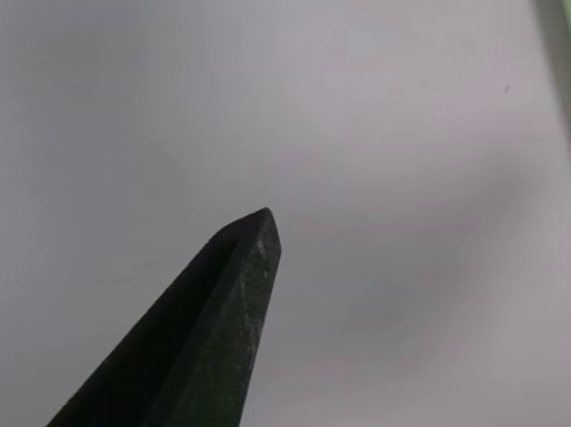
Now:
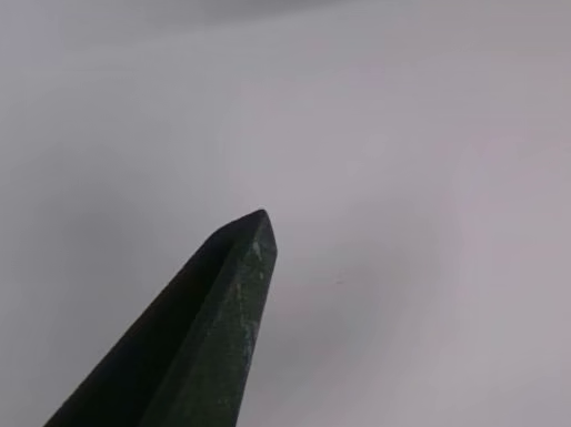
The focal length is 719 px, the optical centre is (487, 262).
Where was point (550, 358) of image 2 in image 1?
[431, 361]
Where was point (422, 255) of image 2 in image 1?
hidden
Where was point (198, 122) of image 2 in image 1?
out of view
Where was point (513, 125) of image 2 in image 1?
[359, 35]
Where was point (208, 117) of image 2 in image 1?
out of view
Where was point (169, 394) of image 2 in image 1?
on the gripper
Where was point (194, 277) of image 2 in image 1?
on the gripper
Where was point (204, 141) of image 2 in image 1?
out of view
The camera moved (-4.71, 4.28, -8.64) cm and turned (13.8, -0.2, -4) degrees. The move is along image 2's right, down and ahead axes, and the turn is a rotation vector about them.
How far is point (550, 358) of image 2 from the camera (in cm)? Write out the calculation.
In image 1: (431, 361)
Lens distortion: small
Without the rotation = (431, 361) rotated by (-13.8, 0.2, 4) degrees = (416, 543)
Shift in y = 543 − 358 = 185 px
Pixels from centre = 543 − 262 = 281 px
Depth = (focal length × move down − pixels from centre × move ahead) ÷ shift = (719 × 4.28 − 281 × (-8.64)) ÷ 185 = (3077.32 − (-2427.84)) ÷ 185 = 5505.16 ÷ 185 = 29.8 cm
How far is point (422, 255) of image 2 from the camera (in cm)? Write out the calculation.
In image 1: hidden, so can't triangulate
Estimated depth ≈ 30.8 cm
